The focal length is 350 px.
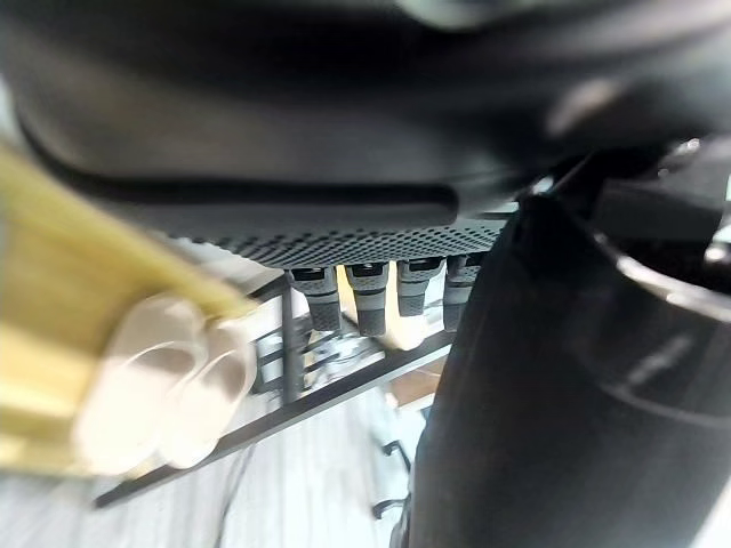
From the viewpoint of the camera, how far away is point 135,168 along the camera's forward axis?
0.056m

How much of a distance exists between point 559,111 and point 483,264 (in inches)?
1.16

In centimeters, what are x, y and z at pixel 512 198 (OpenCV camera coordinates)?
(2.5, -1.8, 6.7)

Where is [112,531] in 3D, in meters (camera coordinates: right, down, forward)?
(-0.458, 0.403, 0.591)

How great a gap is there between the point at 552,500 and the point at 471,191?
5.8 cm

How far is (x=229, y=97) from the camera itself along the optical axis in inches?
1.87

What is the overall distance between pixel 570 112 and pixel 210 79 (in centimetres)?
5.0

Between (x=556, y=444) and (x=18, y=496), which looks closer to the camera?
(x=556, y=444)

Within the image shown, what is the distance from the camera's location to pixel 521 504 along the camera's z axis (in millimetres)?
66

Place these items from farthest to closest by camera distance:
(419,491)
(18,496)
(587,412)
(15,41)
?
(18,496)
(419,491)
(587,412)
(15,41)

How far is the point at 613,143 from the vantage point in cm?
5.5

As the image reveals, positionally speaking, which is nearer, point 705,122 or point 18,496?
point 705,122

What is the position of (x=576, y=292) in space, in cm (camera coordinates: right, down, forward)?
(3.2, 0.0, 5.8)

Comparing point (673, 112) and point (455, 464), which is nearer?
point (673, 112)

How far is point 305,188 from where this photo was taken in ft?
0.201

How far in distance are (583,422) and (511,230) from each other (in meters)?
0.036

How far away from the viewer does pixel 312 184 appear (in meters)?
0.061

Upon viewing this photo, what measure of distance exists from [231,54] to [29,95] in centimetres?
2.9

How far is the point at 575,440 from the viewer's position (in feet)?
0.201

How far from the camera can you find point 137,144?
2.06 inches

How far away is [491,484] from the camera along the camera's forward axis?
69mm

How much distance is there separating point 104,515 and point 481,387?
0.796m

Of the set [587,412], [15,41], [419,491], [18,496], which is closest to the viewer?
[15,41]
